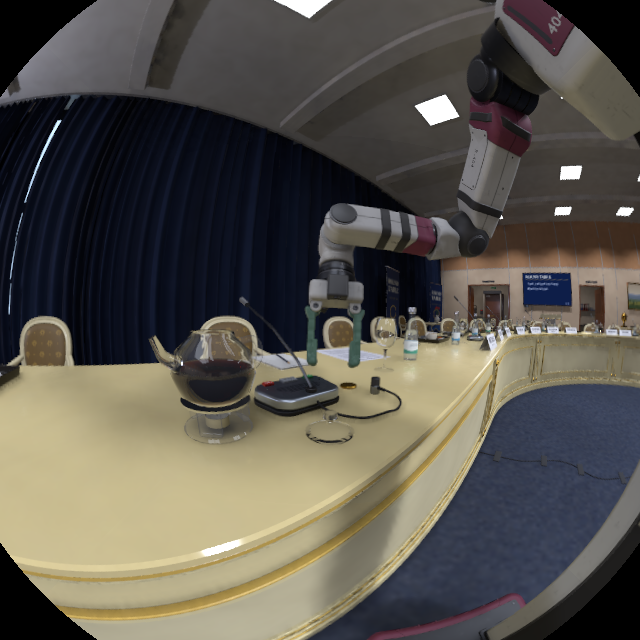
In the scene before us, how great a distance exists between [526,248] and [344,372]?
30.254ft

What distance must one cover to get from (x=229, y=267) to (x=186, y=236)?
30.99 inches

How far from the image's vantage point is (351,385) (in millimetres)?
547

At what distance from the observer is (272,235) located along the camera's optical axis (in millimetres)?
3550

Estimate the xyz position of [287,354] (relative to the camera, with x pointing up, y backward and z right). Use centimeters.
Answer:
(-14.5, -97.3, -13.6)

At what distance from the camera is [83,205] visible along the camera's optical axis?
165.8 cm

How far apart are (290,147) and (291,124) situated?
590 mm

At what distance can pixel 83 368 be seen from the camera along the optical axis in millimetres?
447

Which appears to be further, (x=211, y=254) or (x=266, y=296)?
(x=266, y=296)

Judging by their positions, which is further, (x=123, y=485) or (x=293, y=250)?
(x=293, y=250)

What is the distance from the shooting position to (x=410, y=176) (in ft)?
14.988

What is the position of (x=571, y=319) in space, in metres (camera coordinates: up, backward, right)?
(0.017, -4.565, 8.350)

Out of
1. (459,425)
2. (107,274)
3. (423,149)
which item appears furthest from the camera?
(423,149)

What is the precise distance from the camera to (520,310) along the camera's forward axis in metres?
6.108

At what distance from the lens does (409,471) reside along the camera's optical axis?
39.3 centimetres

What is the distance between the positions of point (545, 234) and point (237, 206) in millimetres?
9426

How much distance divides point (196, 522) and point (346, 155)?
18.407ft

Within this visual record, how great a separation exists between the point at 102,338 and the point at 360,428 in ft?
10.620

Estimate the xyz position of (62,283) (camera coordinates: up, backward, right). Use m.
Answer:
(0.461, -1.643, -3.253)

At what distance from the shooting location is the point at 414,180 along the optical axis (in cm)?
494.4

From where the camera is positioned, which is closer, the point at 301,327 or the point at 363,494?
the point at 363,494

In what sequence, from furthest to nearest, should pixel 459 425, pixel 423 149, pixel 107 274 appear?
pixel 423 149
pixel 107 274
pixel 459 425

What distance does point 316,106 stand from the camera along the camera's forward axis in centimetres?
264.2
